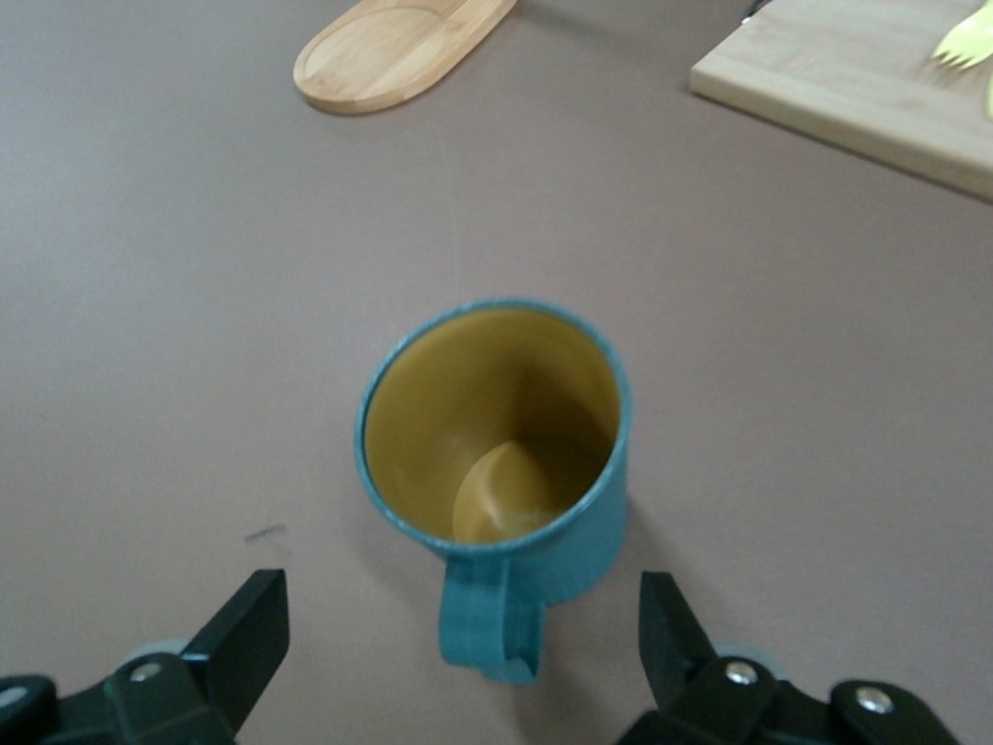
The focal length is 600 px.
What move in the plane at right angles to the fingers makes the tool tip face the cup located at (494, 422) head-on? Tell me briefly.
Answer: It needs 0.7 cm to the right and 3.5 cm up.
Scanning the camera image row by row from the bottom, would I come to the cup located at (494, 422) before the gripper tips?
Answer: No.
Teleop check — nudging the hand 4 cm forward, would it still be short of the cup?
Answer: Yes.
